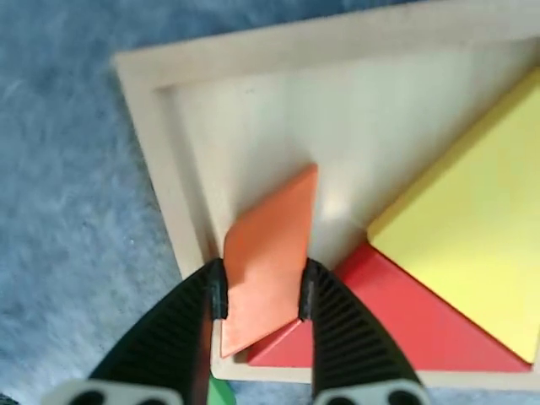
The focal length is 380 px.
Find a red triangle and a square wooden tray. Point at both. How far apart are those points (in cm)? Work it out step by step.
Red triangle: at (437, 339), depth ~ 12.1 cm
Square wooden tray: at (364, 94), depth ~ 9.8 cm
Offset across the image ~ 7.6 cm
Depth offset = 12.1 - 9.8 = 2.3 cm
Distance = sqrt(offset across the image**2 + depth offset**2) = sqrt(7.6**2 + 2.3**2) = 7.9 cm
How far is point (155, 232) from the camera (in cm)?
13.0
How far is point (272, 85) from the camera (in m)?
0.100
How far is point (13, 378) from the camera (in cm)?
18.2
